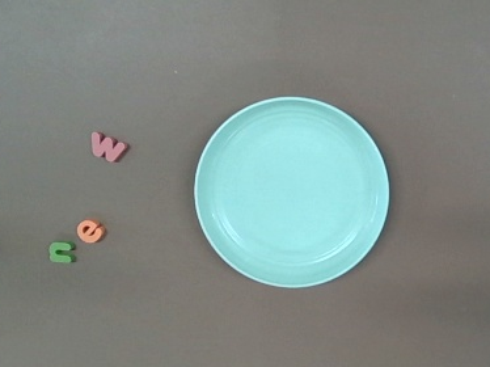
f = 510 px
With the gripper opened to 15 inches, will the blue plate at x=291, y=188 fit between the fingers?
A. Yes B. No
A. Yes
